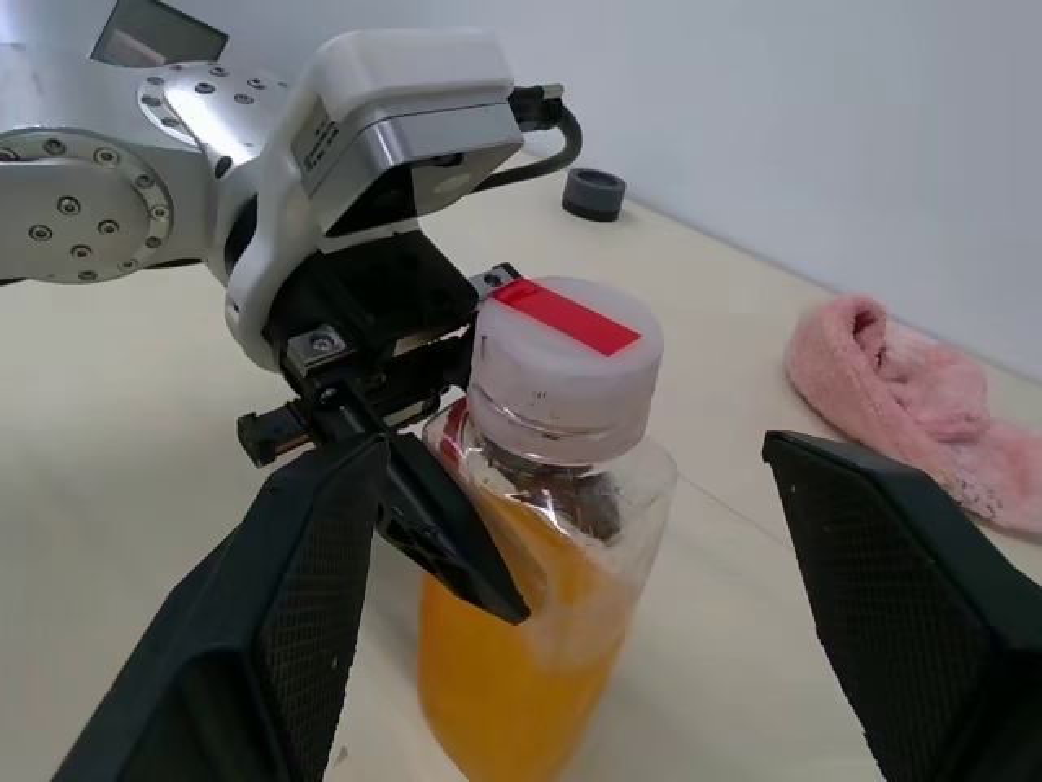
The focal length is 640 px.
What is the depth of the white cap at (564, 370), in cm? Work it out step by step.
Physical span ~ 4.0 cm
Opposite edges: (474, 351), (654, 390)
Span in the image = sqrt((654 - 474)**2 + (390 - 351)**2) = 184 px
Depth = focal length * physical span / span in the image = 640 * 4.0 / 184 = 13.9 cm
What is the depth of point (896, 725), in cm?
7.0
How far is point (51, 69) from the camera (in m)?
0.195
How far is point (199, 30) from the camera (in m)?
0.900
